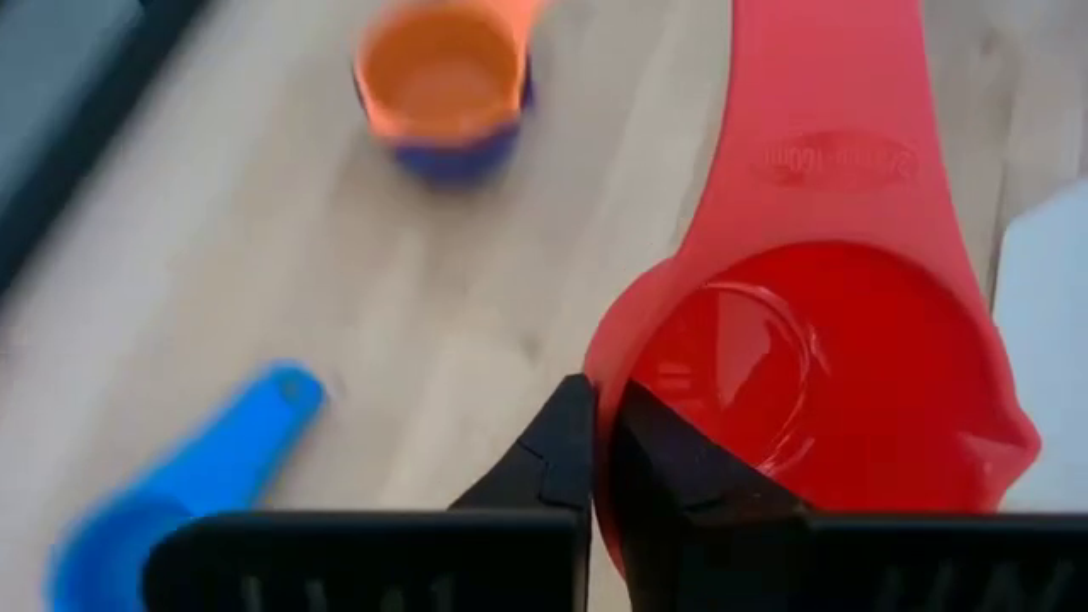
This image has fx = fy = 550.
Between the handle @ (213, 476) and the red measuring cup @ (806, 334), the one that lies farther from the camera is the handle.
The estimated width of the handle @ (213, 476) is 38 millimetres.
